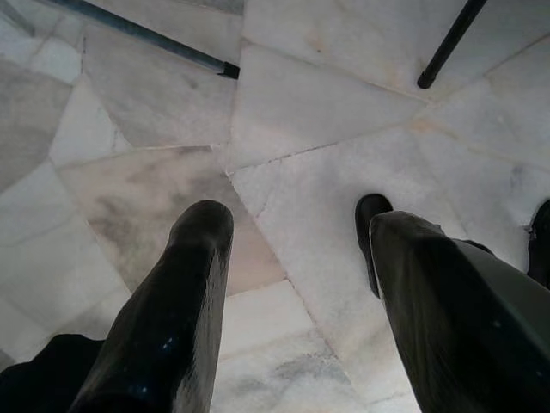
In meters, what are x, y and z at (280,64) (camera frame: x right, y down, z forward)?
(0.004, -0.261, 0.632)

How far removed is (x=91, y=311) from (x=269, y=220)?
1.525ft

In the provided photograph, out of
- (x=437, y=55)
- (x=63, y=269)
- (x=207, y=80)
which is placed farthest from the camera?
(x=63, y=269)

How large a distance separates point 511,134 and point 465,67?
0.139 m

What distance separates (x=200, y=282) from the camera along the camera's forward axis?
0.205 ft

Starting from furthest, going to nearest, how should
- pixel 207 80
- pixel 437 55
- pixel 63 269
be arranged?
pixel 63 269 > pixel 207 80 > pixel 437 55

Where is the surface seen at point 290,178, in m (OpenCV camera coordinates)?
(0.022, -0.054, 0.652)

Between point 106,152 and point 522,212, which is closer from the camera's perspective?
point 522,212

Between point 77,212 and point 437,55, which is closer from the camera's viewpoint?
point 437,55

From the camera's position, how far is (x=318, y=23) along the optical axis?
0.615m

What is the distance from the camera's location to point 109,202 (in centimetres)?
72.4

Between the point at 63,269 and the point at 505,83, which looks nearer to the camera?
the point at 505,83

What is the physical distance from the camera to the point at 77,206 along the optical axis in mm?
742

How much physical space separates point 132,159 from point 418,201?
1.831 feet

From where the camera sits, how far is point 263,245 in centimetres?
67.4

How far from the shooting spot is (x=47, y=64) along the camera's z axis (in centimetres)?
71.4

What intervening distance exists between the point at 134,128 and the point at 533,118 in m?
0.724

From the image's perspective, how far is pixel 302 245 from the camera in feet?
2.173

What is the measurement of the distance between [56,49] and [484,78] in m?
0.818

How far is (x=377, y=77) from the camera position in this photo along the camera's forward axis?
609 millimetres

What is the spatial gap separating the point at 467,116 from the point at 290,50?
1.089 feet

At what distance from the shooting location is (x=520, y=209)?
1.980 ft

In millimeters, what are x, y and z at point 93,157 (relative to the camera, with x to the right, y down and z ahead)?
(-383, -105, 718)
